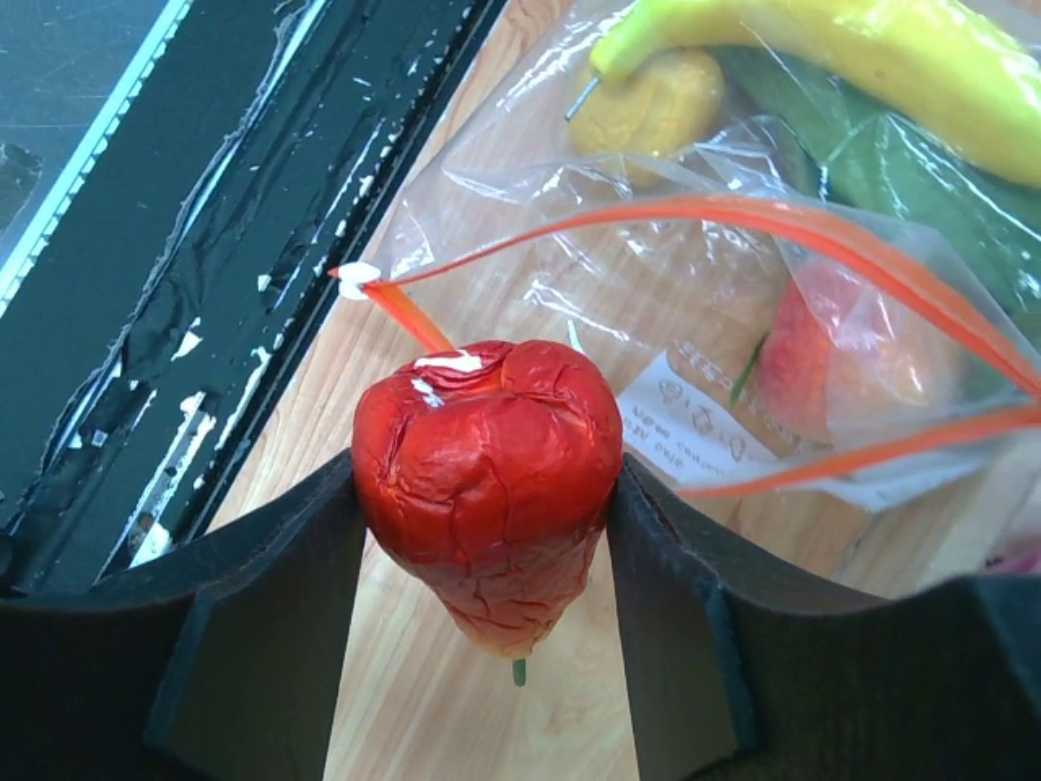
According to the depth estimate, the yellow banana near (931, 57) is 20.5 cm from the camera.
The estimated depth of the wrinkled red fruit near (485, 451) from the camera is 11.1 cm.
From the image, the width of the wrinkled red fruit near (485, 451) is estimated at 5.3 cm.
